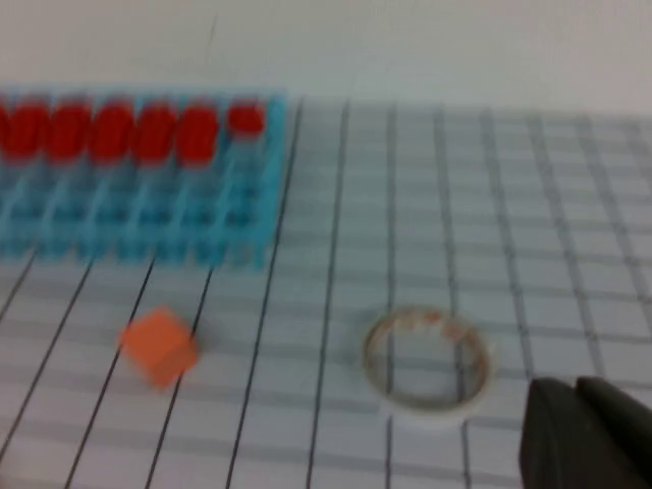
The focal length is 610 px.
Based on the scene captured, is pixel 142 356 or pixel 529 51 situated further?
pixel 529 51

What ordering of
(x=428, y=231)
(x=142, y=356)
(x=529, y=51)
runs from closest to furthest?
(x=142, y=356) < (x=428, y=231) < (x=529, y=51)

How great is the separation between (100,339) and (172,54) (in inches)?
12.88

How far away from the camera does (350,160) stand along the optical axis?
0.586 m

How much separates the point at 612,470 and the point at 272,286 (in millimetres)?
404

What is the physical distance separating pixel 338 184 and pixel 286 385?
0.212 meters

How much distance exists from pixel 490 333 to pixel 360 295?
0.100 m

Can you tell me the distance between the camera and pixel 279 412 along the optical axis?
1.336ft

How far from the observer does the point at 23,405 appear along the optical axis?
0.406 metres

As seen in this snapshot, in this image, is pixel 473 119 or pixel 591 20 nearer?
pixel 591 20

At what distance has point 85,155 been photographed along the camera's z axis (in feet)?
1.498

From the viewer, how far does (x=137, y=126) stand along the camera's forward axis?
46.5 cm

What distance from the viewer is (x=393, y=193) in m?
0.555

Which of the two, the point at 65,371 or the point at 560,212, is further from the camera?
the point at 560,212

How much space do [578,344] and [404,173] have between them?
0.216 metres

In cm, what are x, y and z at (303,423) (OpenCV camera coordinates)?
(-1.0, 11.2, 40.2)

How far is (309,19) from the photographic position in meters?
0.591

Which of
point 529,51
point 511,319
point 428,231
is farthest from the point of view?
point 529,51

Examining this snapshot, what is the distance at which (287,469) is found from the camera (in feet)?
1.253

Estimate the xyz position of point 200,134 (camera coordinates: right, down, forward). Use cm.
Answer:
(-8.6, -8.6, 45.3)

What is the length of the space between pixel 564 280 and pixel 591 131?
20.7cm

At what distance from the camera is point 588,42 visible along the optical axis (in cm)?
58.2

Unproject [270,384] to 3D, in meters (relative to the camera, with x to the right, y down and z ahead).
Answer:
(-0.032, 0.091, 0.421)
